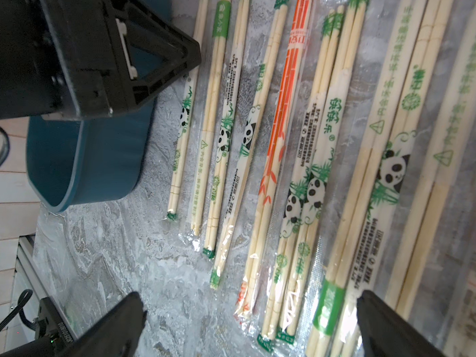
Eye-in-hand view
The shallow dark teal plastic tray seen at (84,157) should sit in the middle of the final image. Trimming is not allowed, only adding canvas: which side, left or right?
Left.
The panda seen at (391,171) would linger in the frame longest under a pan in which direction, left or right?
Right.
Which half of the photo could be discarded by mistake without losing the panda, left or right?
Left.
